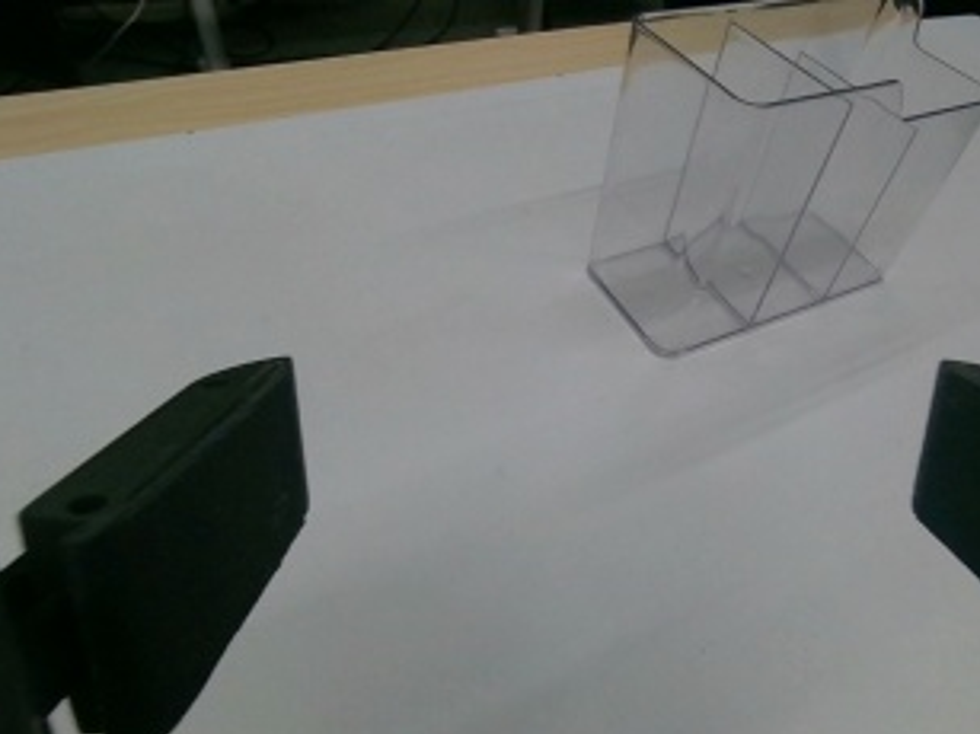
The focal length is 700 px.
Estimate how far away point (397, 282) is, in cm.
27.1
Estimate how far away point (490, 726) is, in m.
0.172
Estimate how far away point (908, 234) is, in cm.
28.9
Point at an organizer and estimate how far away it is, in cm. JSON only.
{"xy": [796, 122], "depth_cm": 19.6}
